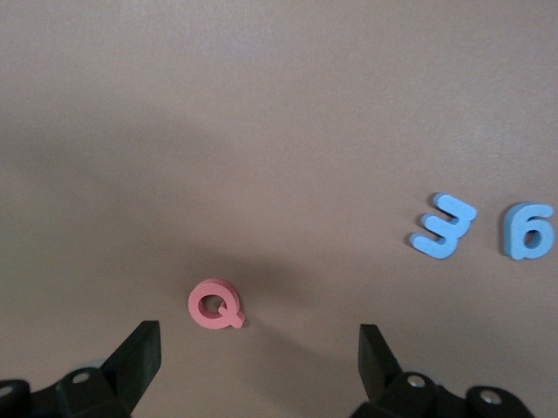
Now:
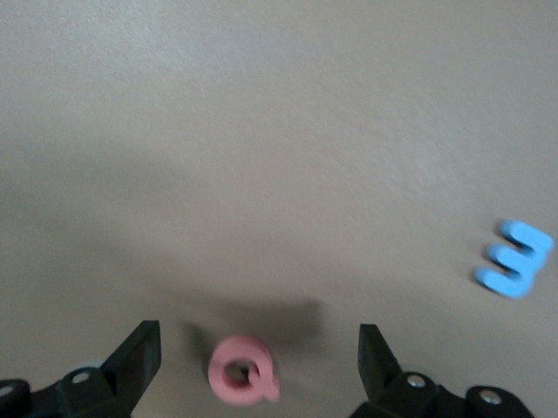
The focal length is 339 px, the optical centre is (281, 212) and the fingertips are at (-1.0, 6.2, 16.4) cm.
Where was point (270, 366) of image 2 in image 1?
[234, 302]
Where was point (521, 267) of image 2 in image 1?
[446, 233]
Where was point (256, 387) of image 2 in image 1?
[224, 317]
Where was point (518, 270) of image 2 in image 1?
[443, 235]
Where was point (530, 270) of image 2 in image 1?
[454, 235]
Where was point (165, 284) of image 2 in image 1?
[156, 234]
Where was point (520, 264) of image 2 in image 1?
[446, 230]
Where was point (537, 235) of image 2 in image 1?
[461, 206]
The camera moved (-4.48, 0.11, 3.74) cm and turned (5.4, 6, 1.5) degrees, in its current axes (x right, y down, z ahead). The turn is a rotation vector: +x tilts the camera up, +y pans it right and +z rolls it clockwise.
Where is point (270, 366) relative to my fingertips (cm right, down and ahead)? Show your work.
Same point in image 1: (234, 302)
Lens distortion: small
Corrected for the turn = (234, 302) rotated by (-5.4, -6, -1.5) degrees = (198, 341)
Parallax in x = 198 - 270 = -72 px
Pixels from centre = 198 - 281 = -83 px
Depth = (focal length · move right - pixels from centre · move ahead) / parallax = (339 · (-4.48) - (-83) · 3.74) / (-72) = (-1518.72 - (-310.42)) / (-72) = -1208.3 / (-72) = 16.8 cm
Right of the camera = (x - centre x) · depth / focal length = (270 - 281) · 16.8 / 339 = -0.5 cm
Down from the camera = (y - centre y) · depth / focal length = (366 - 212) · 16.8 / 339 = 7.6 cm
From the fingertips = (right, down, depth) - fingertips = (-0.5, 7.6, 16.8) - (-1.0, 6.2, 16.4) = (0.5, 1.4, 0.4) cm
If I closed now, would that point be between the fingertips? maybe
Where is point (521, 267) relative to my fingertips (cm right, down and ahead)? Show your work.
Same point in image 1: (446, 233)
Lens distortion: small
Corrected for the turn = (446, 233) rotated by (-5.4, -6, -1.5) degrees = (406, 260)
Parallax in x = 406 - 521 = -115 px
Pixels from centre = 406 - 281 = 125 px
Depth = (focal length · move right - pixels from centre · move ahead) / parallax = (339 · (-4.48) - 125 · 3.74) / (-115) = (-1518.72 - 467.5) / (-115) = -1986.22 / (-115) = 17.3 cm
Right of the camera ≈ 12.4 cm
Down from the camera ≈ 2.8 cm
From the fingertips = (right, down, depth) - fingertips = (12.4, 2.8, 17.3) - (-1.0, 6.2, 16.4) = (13.4, -3.4, 0.9) cm
If I closed now, would that point be between the fingertips? no
